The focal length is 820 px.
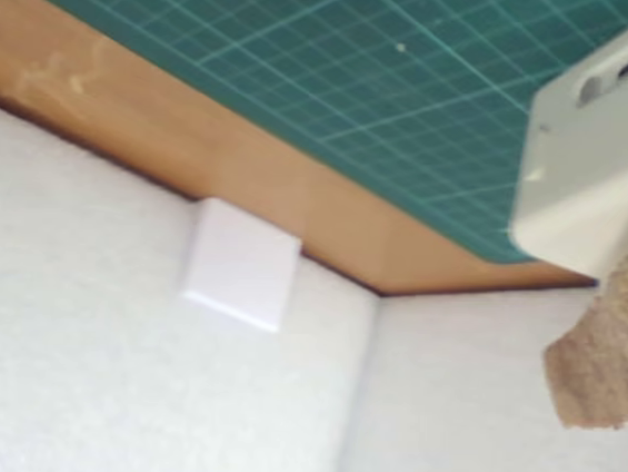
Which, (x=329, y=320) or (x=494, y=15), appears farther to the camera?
(x=329, y=320)

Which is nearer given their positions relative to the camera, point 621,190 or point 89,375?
point 621,190

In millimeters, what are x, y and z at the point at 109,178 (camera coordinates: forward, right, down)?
(493, -123, -35)

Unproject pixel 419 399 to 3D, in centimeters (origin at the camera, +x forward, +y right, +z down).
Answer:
(55.1, 7.2, 11.0)

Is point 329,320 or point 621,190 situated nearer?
point 621,190

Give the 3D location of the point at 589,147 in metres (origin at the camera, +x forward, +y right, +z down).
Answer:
(0.278, 0.090, -0.029)

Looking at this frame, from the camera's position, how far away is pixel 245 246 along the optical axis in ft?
1.764

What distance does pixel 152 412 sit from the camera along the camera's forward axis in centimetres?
49.1

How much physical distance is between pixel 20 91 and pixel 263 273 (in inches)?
7.46

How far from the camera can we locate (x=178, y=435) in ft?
1.642

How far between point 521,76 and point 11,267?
287 millimetres

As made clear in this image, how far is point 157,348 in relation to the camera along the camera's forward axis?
49.9 cm

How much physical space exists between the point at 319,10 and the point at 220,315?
10.41 inches

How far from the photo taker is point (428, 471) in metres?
0.524

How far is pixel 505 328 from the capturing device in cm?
52.7

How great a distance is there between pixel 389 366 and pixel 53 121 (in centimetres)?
28.0

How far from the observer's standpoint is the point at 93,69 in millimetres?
404

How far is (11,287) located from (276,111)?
180 mm

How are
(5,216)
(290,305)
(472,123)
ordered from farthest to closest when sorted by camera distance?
(290,305) > (5,216) > (472,123)

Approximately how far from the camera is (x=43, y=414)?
0.448 meters

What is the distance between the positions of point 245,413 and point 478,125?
267mm

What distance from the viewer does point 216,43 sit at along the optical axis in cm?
35.1

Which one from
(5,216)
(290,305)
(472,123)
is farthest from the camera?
(290,305)
